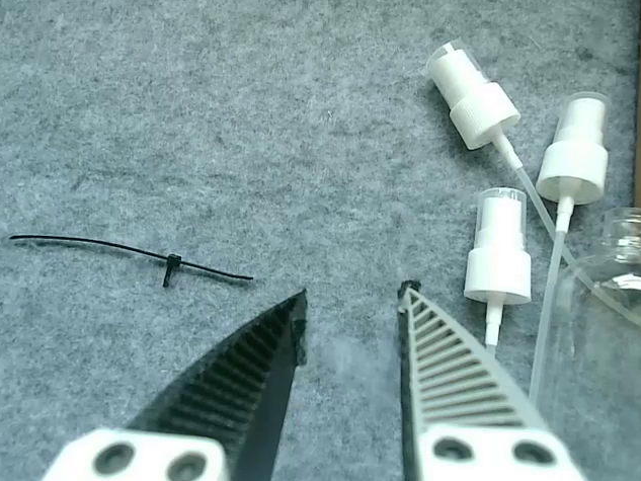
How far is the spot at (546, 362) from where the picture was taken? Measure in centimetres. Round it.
17cm
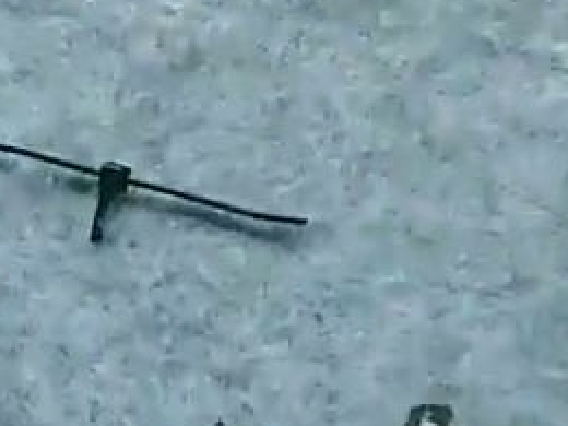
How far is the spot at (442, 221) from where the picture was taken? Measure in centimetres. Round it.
16cm
